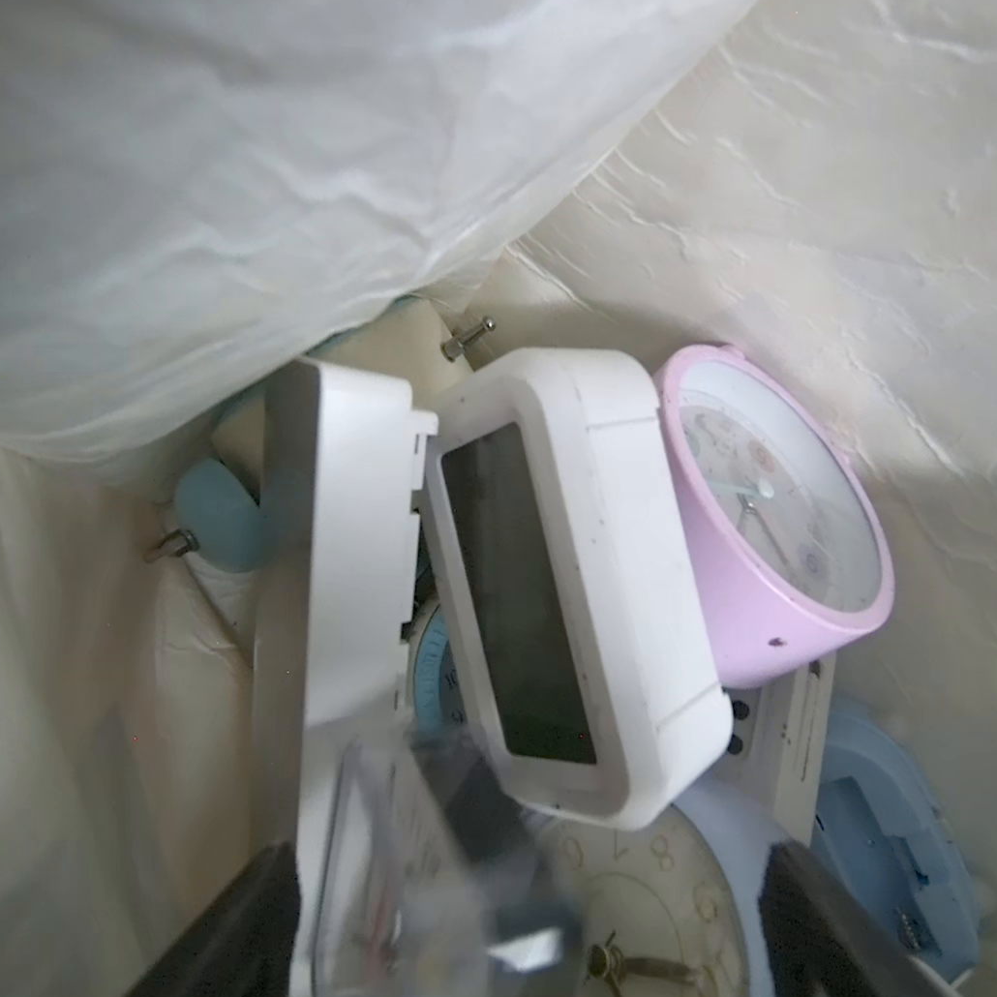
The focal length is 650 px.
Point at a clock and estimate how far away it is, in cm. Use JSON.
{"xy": [786, 540], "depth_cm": 16.6}
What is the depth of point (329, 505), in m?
0.130
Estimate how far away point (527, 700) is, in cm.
13.5
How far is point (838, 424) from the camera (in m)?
0.202
